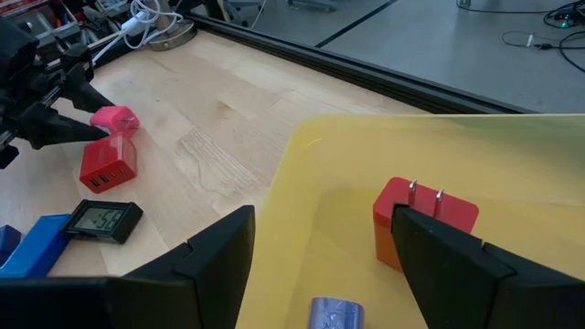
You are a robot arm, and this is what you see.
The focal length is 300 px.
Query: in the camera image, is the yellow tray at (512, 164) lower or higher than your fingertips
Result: higher
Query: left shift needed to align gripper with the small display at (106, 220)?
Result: yes
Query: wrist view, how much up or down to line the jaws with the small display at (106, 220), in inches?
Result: down by 3.1
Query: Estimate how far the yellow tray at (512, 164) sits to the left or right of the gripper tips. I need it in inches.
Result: right by 4.9
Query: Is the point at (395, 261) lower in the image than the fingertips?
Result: yes
